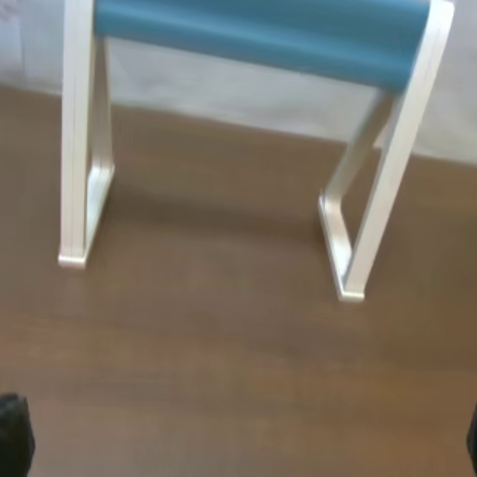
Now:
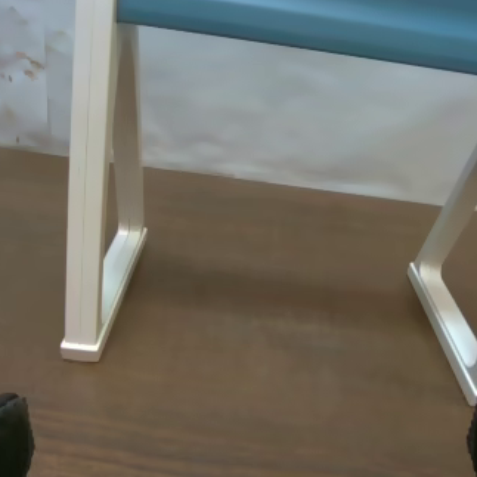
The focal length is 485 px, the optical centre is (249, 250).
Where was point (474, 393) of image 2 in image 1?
[342, 294]
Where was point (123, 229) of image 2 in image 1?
[96, 167]
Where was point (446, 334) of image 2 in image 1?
[333, 253]
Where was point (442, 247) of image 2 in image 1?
[342, 184]
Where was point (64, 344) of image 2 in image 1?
[60, 258]
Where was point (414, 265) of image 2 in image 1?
[321, 197]
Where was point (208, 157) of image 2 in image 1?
[165, 97]
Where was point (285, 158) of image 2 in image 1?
[230, 101]
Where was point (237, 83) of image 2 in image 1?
hidden
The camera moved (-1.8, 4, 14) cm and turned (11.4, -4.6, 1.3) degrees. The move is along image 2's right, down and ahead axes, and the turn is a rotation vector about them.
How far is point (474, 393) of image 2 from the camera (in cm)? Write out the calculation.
Same point in image 1: (342, 294)
Lens distortion: small
With the camera's turn undone = (342, 294) rotated by (-11.4, 4.6, -1.3) degrees = (390, 394)
Parallax in x = 390 − 474 = -84 px
Pixels from centre = 390 − 249 = 141 px
Depth = (focal length × move right − pixels from centre × move ahead) / parallax = (485 × (-1.8) − 141 × 14) / (-84) = (-873 − 1974) / (-84) = -2847 / (-84) = 33.9 cm
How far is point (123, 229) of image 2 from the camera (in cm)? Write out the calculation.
Same point in image 1: (96, 167)
Lens distortion: small
With the camera's turn undone = (96, 167) rotated by (-11.4, 4.6, -1.3) degrees = (139, 268)
Parallax in y = 268 − 229 = 39 px
Pixels from centre = 268 − 250 = 18 px
Depth = (focal length × move down − pixels from centre × move ahead) / parallax = (485 × 4 − 18 × 14) / 39 = (1940 − 252) / 39 = 1688 / 39 = 43.3 cm
